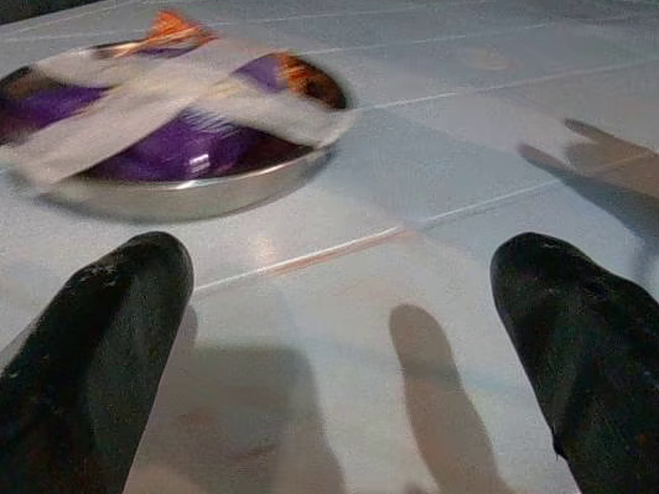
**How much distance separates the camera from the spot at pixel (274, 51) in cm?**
~27 centimeters

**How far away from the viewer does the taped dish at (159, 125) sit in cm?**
~21 centimeters

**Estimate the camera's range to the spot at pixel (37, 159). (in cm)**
~18 centimeters

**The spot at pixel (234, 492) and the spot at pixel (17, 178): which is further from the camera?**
the spot at pixel (17, 178)

